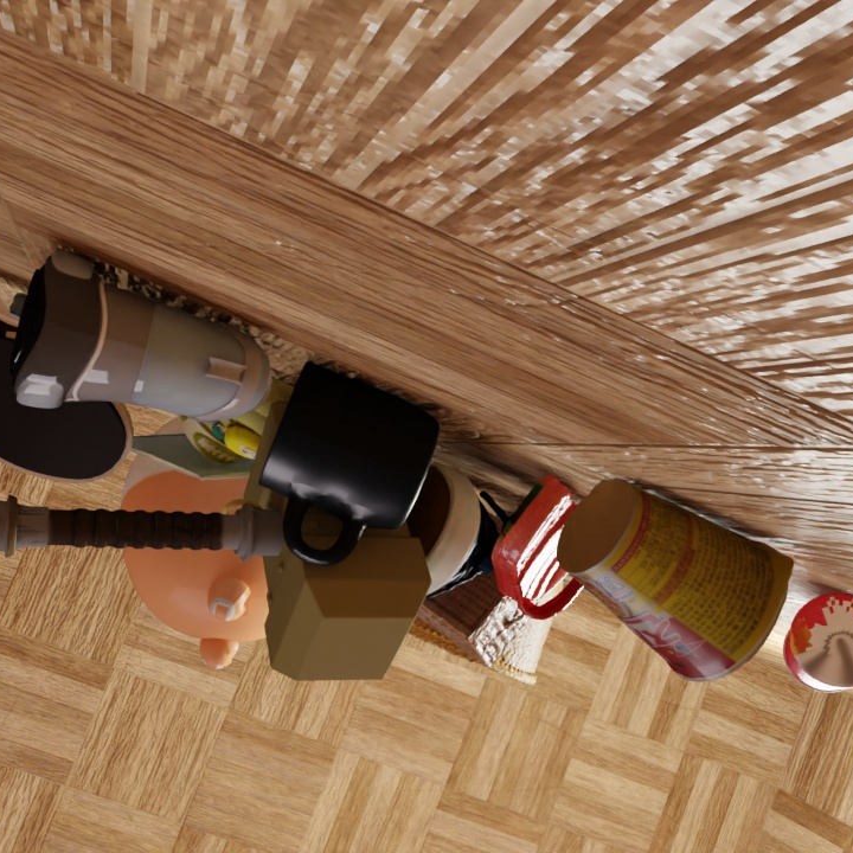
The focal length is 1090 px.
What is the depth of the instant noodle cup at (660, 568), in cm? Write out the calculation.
Edges: (559, 535), (771, 631)
Real size across the line of sight ≈ 14.4 cm
Size in pixels = √((771 − 559)² + (631 − 535)²) = 233 px
Distance = focal length × real size ÷ size in pixels = 1090 × 14.4 ÷ 233 = 67.4 cm
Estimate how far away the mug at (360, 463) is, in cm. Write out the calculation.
Edges: (376, 387), (303, 562)
Real size across the line of sight ≈ 12.0 cm
Size in pixels = √((376 − 303)² + (562 − 387)²) = 190 px
Distance = focal length × real size ÷ size in pixels = 1090 × 12.0 ÷ 190 = 68.8 cm
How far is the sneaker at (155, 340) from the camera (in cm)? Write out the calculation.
Edges: (14, 345), (269, 365)
Real size across the line of sight ≈ 17.0 cm
Size in pixels = √((269 − 14)² + (365 − 345)²) = 256 px
Distance = focal length × real size ÷ size in pixels = 1090 × 17.0 ÷ 256 = 72.4 cm
